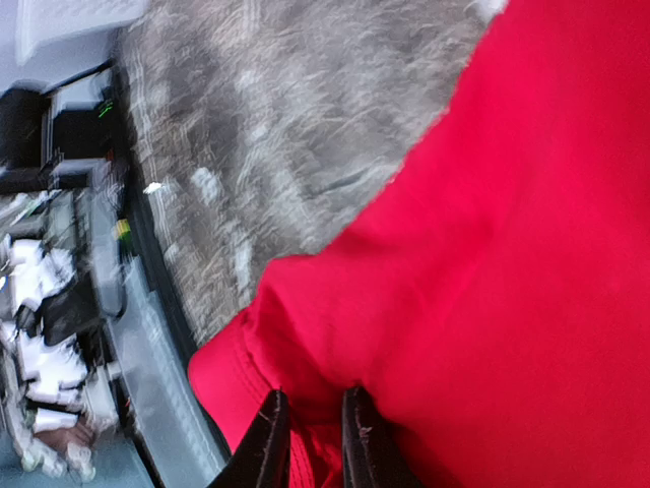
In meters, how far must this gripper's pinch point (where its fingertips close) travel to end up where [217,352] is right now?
0.038

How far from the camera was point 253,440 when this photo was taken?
6.5 cm

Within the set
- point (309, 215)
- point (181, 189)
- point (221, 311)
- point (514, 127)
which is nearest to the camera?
point (514, 127)

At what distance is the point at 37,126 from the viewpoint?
0.239 m

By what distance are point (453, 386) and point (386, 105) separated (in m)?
0.066

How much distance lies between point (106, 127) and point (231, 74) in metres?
0.246

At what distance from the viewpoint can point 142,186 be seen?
25.6 centimetres

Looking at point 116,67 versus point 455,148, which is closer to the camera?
point 455,148

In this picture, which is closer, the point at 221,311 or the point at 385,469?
the point at 385,469

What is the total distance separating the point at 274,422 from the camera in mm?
73

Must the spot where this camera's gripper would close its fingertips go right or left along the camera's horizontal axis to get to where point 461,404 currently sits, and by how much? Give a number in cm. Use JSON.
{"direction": "right", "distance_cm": 3.0}

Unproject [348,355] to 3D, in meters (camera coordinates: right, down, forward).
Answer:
(0.009, 0.028, 0.085)

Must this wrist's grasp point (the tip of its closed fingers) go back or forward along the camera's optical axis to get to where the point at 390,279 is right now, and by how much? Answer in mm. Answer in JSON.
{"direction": "back", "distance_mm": 17}

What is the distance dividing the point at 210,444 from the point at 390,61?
24.3 cm

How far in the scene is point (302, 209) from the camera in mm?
108

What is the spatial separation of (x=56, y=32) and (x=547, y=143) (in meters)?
0.326

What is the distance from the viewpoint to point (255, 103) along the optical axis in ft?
0.400

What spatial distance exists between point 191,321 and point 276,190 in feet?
0.398

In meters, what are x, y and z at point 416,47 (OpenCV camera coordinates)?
(0.024, -0.046, 0.070)

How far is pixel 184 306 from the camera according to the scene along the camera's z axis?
20.5 cm

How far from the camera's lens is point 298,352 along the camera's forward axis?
0.095m

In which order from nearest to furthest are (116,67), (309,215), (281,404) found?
1. (281,404)
2. (309,215)
3. (116,67)

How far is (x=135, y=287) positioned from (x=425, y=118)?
0.313 meters

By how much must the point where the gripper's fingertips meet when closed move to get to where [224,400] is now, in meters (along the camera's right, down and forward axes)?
(-0.030, -0.001, 0.011)

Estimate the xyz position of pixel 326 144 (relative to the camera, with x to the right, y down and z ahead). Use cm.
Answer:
(0.3, -2.8, 9.7)

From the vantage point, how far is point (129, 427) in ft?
2.475

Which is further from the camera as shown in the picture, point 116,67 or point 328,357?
point 116,67
